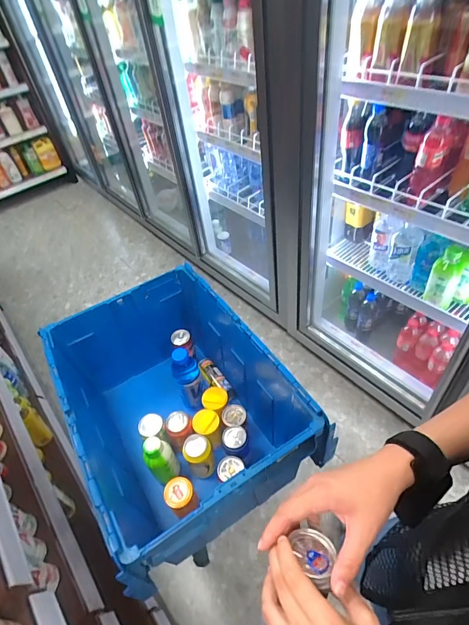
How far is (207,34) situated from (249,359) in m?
1.239

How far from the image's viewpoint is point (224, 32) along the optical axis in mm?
1266

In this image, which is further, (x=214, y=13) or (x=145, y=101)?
(x=145, y=101)

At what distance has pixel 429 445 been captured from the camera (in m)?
0.370

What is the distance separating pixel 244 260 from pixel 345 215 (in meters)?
0.667

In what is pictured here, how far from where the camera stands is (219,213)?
1.923m

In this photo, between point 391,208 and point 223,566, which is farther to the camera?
point 223,566

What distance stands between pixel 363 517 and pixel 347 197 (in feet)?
3.115

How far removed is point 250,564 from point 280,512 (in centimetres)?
96.9

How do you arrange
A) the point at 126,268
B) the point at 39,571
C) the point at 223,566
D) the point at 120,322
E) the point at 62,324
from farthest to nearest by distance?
1. the point at 126,268
2. the point at 223,566
3. the point at 120,322
4. the point at 62,324
5. the point at 39,571

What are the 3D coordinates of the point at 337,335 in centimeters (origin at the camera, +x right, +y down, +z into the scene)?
(40.5, 9.2, 144.9)

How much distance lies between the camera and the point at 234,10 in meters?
1.182

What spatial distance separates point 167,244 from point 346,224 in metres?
1.255

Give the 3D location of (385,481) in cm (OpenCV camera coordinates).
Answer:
(14.6, 16.3, 35.8)

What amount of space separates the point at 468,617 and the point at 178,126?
1743mm

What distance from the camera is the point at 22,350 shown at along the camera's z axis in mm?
1741

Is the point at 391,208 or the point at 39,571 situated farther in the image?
the point at 391,208

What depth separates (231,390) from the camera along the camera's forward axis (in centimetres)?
102.1

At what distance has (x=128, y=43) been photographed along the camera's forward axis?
1719 millimetres

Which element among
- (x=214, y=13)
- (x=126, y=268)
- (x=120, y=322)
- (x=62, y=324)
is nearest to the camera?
(x=62, y=324)

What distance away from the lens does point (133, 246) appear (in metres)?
2.366

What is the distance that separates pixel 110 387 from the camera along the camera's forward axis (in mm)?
1064

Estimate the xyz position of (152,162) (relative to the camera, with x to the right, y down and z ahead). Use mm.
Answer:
(-474, -867, 2138)
